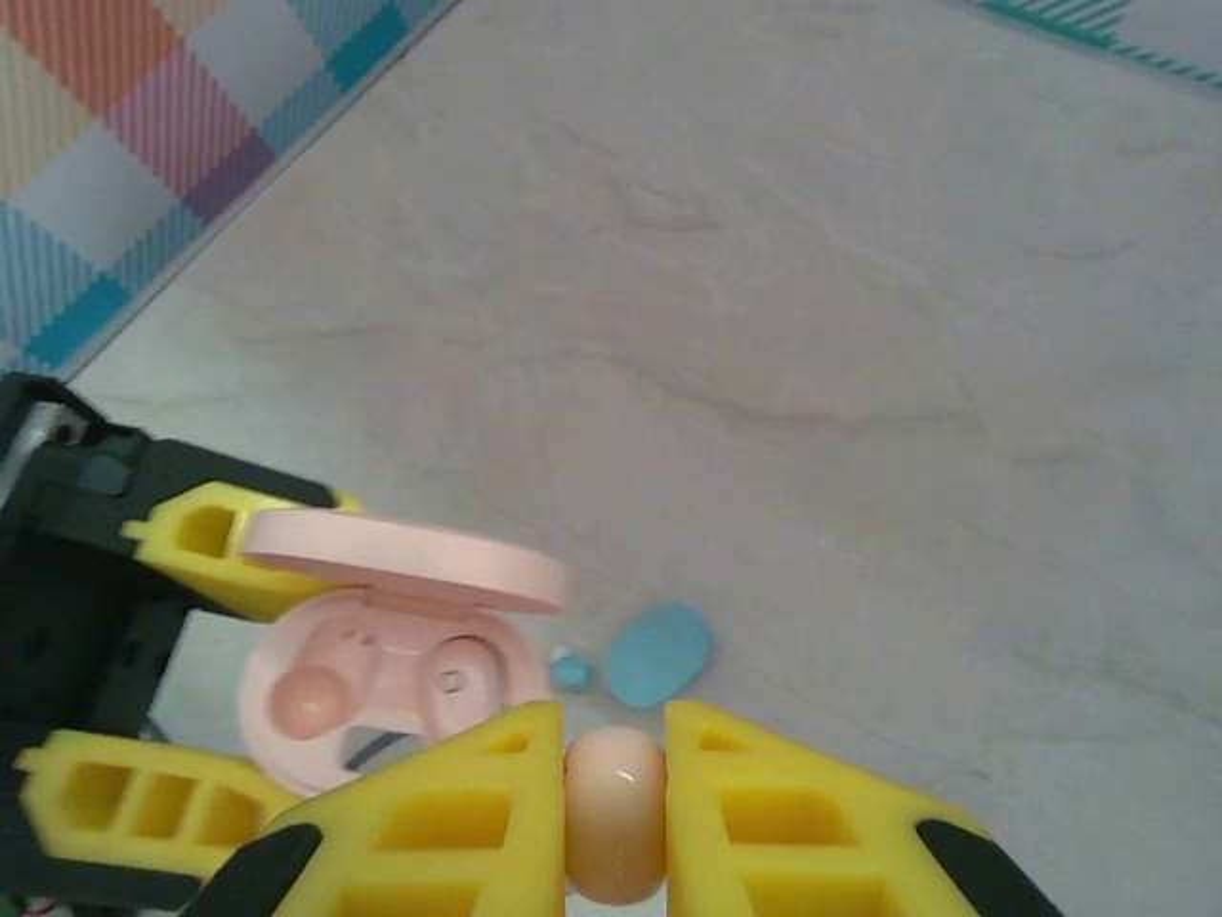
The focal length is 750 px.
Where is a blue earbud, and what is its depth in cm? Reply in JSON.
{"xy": [571, 671], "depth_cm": 39.9}
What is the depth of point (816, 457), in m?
0.427
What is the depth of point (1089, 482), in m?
0.393
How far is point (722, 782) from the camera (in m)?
0.069
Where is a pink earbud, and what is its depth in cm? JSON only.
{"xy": [613, 812], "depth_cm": 8.0}
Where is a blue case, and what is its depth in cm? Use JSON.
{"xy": [657, 654], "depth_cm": 38.2}
